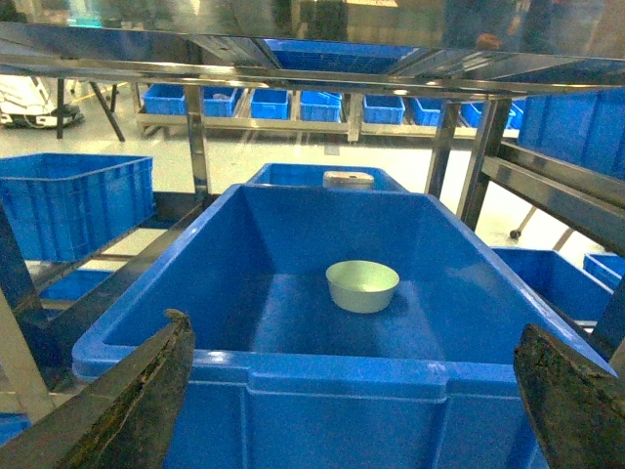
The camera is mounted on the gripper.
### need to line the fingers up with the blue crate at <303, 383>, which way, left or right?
left

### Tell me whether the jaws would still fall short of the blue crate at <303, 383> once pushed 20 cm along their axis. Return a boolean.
false

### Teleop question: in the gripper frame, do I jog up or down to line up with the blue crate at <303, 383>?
down

